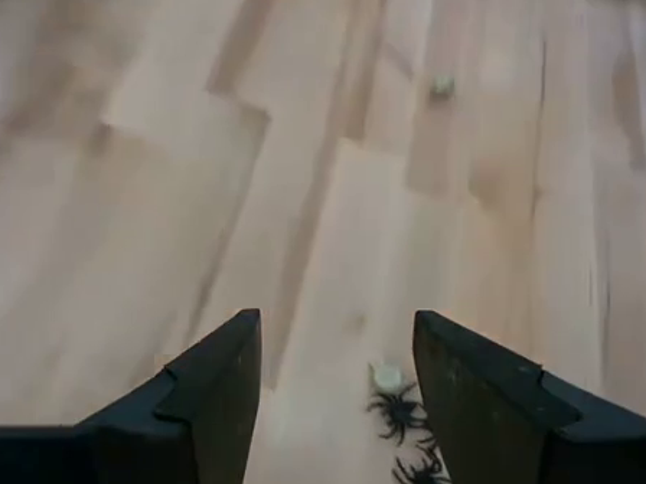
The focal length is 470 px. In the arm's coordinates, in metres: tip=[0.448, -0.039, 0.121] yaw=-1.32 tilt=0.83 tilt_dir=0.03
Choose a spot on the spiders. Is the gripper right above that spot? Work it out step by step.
Spiders: at (404, 415)
Where the gripper would land: (259, 403)
Error right in the picture ≈ 0.071 m
Error up in the picture ≈ -0.005 m
Picture right, in the arm's axes = (cos(yaw), sin(yaw)) = (cos(-1.32), sin(-1.32)) = (0.248, -0.969)
Picture up, in the arm's axes = (-sin(yaw), cos(yaw)) = (0.969, 0.248)
Move = error right × picture right + error up × picture up = 0.071 × (0.248, -0.969) + (-0.005) × (0.969, 0.248) = (0.013, -0.070) m
New position = tip + move = (0.448, -0.039) + (0.013, -0.070) = (0.461, -0.109) m
Length of the move = √(0.013² + (-0.070)²) = 0.071 m
Lined up (within 0.02 m)? 0.071 ≥ 0.02, so no
